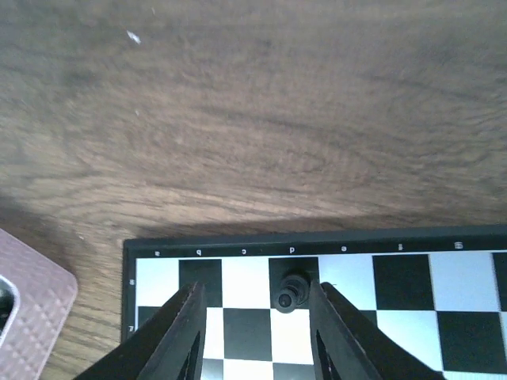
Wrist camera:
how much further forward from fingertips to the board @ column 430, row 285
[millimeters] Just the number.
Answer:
65
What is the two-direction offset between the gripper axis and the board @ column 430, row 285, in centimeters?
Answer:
10 to the right, then 5 down
